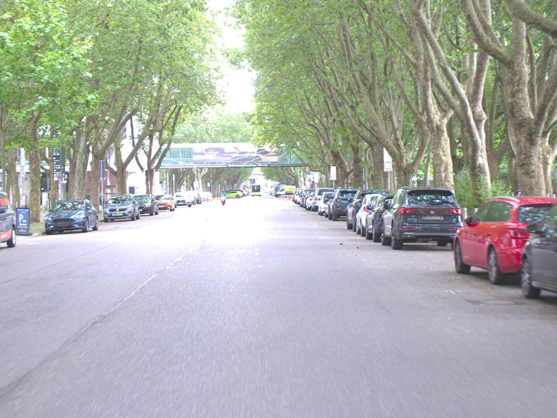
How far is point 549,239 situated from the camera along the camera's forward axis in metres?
16.4

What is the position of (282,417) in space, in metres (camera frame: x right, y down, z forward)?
(0.03, 1.39, 8.10)

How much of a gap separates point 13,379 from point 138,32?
204 ft

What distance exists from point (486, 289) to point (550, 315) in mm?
3902

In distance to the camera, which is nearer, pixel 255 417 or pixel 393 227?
pixel 255 417

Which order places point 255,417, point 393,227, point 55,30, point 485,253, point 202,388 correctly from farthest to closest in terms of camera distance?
point 55,30, point 393,227, point 485,253, point 202,388, point 255,417

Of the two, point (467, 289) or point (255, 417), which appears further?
point (467, 289)

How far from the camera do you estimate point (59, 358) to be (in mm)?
11308

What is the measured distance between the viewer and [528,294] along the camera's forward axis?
18067 mm

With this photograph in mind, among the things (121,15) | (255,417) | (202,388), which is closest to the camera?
(255,417)

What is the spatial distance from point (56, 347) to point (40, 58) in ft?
146

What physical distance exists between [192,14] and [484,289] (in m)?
59.8

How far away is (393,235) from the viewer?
3457 centimetres

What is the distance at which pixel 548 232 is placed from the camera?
1672 centimetres

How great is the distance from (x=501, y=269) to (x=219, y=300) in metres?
5.28

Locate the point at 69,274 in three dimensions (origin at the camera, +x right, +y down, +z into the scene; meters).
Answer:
(-3.98, 1.24, 23.06)

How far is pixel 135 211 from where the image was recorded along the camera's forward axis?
6932 cm

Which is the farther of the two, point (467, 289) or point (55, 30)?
point (55, 30)

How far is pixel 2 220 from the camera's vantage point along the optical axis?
112 ft

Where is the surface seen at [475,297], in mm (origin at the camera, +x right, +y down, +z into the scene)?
(2829, 1261, 17312)

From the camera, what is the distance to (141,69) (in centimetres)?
7079

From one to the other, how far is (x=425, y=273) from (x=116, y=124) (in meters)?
58.7

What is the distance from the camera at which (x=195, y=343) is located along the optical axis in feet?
40.2
